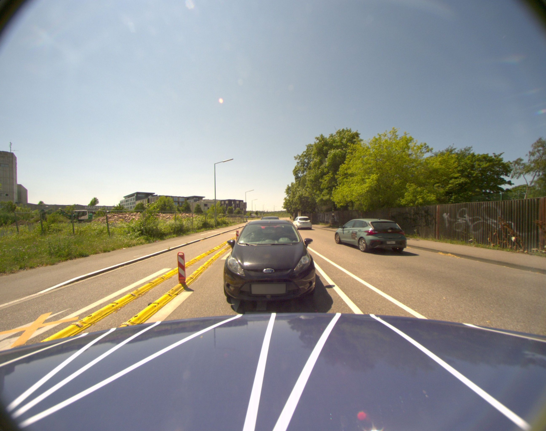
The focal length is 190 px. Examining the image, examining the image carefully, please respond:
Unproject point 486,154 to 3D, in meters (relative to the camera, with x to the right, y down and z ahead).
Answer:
(49.12, -14.71, 44.41)

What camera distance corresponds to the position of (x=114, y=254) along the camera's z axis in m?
8.64

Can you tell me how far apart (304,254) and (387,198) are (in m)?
12.3

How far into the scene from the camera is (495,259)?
6838 mm

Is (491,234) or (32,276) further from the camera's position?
(491,234)

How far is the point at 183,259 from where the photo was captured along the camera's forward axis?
305 inches

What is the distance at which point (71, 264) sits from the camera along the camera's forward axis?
6882mm

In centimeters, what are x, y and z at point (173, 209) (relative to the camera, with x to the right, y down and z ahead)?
(-3346, -288, 6406)

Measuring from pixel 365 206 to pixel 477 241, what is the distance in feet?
28.3

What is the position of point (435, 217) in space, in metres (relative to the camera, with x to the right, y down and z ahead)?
(9.32, 0.01, 11.04)

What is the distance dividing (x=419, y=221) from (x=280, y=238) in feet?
38.2

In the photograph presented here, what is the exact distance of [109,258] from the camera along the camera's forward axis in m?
7.75

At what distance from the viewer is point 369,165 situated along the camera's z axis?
1460 cm

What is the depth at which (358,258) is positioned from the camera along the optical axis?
7593mm

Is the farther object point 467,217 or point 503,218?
point 467,217

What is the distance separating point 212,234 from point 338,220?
15250mm

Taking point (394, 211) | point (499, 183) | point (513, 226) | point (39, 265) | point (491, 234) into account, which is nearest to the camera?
point (39, 265)

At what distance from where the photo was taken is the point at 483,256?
24.3 ft

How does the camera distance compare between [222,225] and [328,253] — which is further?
[222,225]

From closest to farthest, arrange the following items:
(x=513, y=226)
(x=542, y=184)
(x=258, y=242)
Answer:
(x=258, y=242) → (x=513, y=226) → (x=542, y=184)

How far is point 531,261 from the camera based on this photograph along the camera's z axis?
646 centimetres

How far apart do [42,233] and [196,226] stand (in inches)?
446

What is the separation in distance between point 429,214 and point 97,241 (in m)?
19.9
